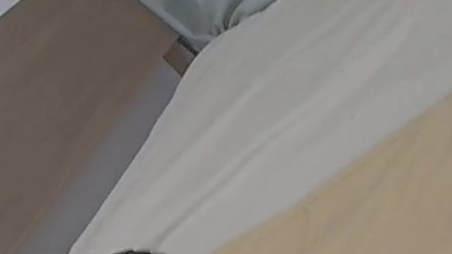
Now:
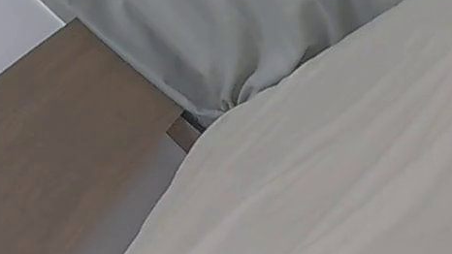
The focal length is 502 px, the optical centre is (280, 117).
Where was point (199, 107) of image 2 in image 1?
[193, 31]
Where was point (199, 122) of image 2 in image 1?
[193, 46]
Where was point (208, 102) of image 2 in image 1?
[201, 27]
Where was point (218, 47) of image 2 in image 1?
out of view
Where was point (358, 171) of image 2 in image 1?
[346, 50]
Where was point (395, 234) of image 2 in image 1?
[377, 77]
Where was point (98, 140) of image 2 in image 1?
[107, 59]
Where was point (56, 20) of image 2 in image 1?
out of view
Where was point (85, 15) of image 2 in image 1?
out of view
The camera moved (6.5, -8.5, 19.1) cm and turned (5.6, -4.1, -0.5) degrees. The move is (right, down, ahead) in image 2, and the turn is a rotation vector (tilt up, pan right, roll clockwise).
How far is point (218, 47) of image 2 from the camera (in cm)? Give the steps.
Same point in image 1: out of view, so can't triangulate
Depth ~ 123.1 cm
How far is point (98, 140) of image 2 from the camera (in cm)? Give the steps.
Same point in image 1: (107, 59)
Lens distortion: too large to triangulate
Depth ~ 118.2 cm
